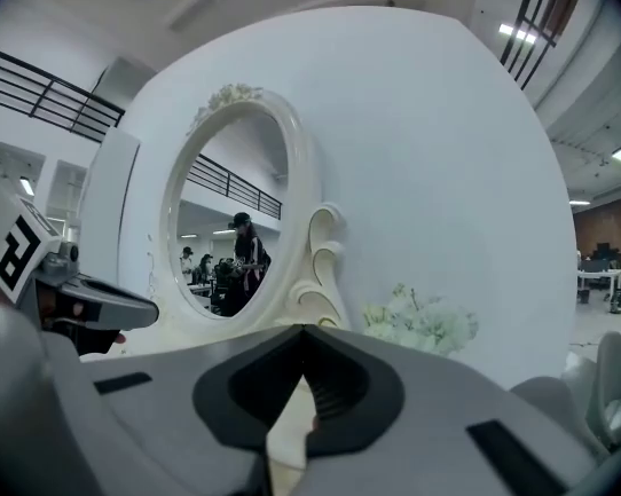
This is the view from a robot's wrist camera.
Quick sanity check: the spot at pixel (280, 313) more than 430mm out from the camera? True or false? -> False
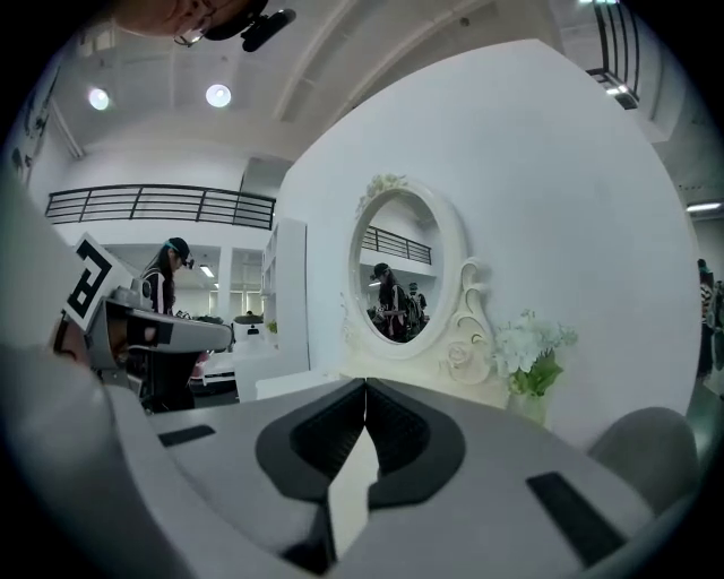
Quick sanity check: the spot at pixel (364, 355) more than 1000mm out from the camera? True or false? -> False
